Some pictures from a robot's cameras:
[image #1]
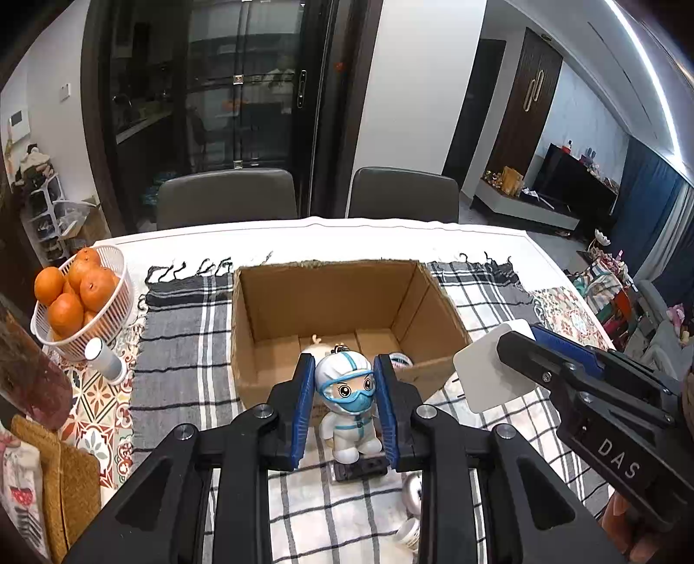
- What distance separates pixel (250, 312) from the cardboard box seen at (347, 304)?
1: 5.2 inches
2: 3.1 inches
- 1
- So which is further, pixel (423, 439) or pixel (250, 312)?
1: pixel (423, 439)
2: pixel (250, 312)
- 2
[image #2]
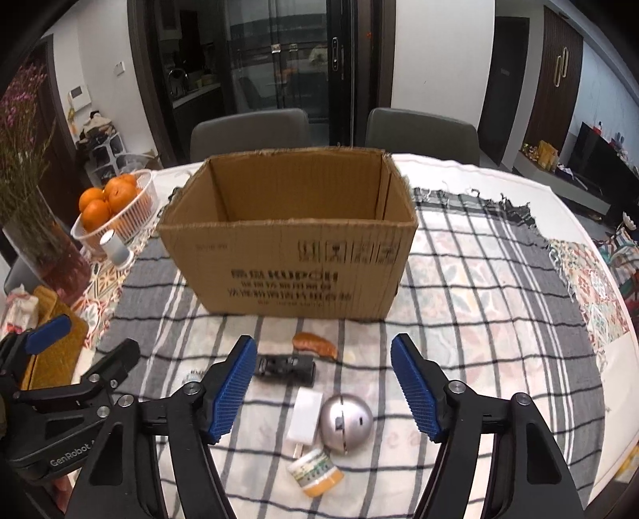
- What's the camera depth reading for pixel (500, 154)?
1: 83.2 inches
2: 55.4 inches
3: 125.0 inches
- 1
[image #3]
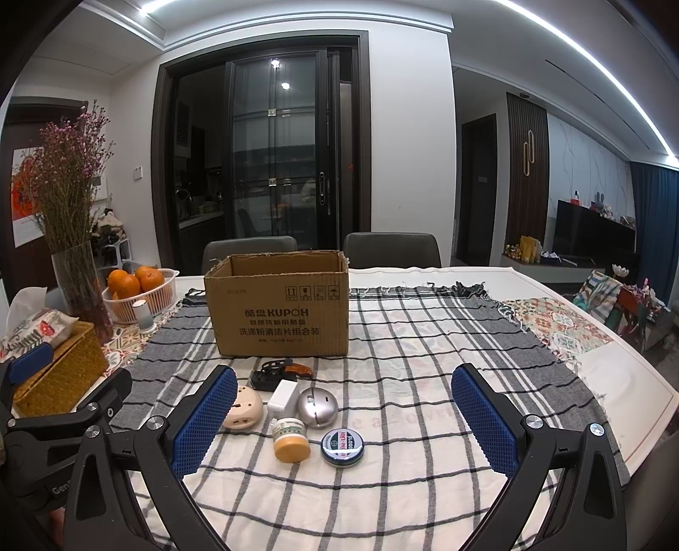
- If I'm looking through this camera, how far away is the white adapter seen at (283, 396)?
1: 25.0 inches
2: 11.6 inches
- 2
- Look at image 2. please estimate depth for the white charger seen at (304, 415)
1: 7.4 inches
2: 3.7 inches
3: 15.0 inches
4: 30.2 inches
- 1
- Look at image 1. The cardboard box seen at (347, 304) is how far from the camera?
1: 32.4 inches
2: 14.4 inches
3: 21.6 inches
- 2
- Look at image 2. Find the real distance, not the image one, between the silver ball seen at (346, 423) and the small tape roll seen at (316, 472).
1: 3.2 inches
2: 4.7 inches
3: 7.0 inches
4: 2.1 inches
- 4
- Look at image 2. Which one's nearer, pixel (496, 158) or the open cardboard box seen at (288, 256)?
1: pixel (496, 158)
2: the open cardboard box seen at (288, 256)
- 2
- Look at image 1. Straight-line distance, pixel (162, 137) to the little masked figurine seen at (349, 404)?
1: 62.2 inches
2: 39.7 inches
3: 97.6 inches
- 3
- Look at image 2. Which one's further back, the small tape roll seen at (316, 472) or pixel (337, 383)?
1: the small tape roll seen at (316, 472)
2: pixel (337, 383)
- 2
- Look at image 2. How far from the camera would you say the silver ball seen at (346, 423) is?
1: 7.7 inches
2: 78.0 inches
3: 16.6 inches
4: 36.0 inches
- 1
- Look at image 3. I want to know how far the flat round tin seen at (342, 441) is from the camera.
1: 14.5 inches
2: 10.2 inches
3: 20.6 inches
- 2
